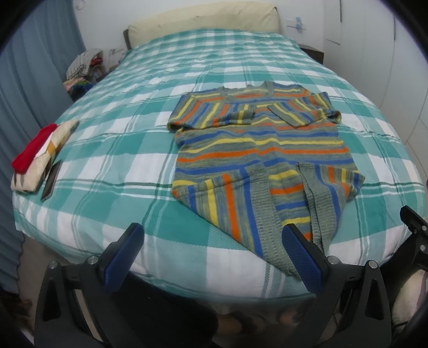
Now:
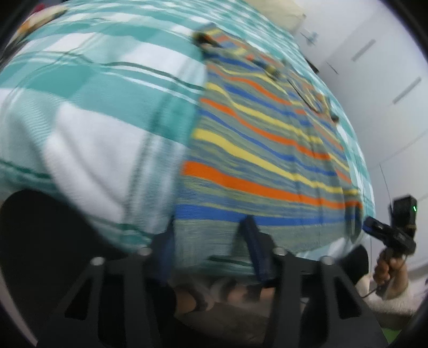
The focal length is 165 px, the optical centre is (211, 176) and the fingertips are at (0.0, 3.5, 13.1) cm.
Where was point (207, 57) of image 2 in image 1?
[178, 146]
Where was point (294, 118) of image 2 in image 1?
[257, 164]
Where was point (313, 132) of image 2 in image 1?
[283, 166]
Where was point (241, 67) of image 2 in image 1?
[205, 140]
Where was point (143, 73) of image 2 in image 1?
[139, 188]
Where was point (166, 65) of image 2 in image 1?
[150, 175]
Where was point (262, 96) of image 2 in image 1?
[223, 161]
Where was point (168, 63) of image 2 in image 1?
[151, 172]
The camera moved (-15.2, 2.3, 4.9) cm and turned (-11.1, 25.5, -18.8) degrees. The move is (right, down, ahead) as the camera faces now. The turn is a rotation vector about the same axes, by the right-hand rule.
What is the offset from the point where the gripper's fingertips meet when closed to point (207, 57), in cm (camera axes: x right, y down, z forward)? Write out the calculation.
In image 1: (178, 146)
Lens distortion: large, but it has little effect on this depth
Corrected for the turn = (178, 146) rotated by (11.1, -25.5, 18.8) degrees = (106, 75)
Disparity in x = 106 - 207 = -101 px
Pixels from centre = 106 - 211 = -105 px
Depth = (focal length × move right - pixels from centre × move ahead) / disparity = (165 × (-15.2) - (-105) × 4.9) / (-101) = (-2508 - (-514.5)) / (-101) = -1993.5 / (-101) = 19.7 cm
Right of the camera ≈ -0.6 cm
Down from the camera ≈ -17.4 cm
From the fingertips = (right, down, depth) - fingertips = (-0.6, -17.4, 19.7) - (0.0, 3.5, 13.1) = (-0.6, -20.9, 6.6) cm
Between the fingers? no
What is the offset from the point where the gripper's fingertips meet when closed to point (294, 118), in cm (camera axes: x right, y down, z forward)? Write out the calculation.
In image 1: (257, 164)
Lens distortion: too large to triangulate
Depth ≈ 20.9 cm
Right of the camera ≈ 12.2 cm
Down from the camera ≈ -8.5 cm
From the fingertips = (right, down, depth) - fingertips = (12.2, -8.5, 20.9) - (0.0, 3.5, 13.1) = (12.2, -12.0, 7.8) cm
Between the fingers? no
